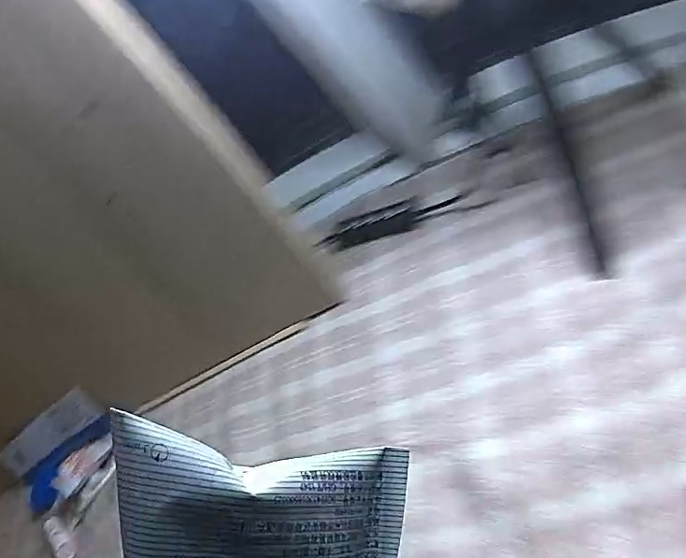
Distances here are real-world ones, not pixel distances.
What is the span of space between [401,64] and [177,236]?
196 millimetres

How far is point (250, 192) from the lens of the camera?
343 millimetres

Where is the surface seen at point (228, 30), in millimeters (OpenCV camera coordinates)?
(-85, -192, 400)

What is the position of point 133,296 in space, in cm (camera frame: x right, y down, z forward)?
(-15.0, 0.7, 39.6)

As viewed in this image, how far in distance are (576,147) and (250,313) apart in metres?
0.250

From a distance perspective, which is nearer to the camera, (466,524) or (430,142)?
(466,524)

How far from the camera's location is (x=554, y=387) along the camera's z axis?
262mm

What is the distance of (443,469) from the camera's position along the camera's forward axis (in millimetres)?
269

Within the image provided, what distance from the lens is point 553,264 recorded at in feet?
1.016

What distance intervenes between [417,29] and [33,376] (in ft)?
1.374

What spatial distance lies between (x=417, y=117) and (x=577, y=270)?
0.587 ft

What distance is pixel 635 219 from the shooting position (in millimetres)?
296

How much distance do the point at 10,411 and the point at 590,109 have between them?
22.11 inches

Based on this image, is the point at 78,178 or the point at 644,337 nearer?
the point at 644,337

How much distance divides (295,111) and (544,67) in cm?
20.0

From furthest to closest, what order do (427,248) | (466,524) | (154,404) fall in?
(154,404), (427,248), (466,524)

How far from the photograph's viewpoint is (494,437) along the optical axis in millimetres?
264

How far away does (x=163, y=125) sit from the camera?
322 millimetres

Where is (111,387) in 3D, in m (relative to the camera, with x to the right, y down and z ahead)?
(-0.197, 0.082, 0.454)

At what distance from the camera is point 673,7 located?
375 millimetres

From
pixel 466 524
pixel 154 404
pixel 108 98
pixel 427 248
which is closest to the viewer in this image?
pixel 466 524

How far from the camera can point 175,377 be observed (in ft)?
1.445

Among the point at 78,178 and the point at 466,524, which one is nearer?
the point at 466,524
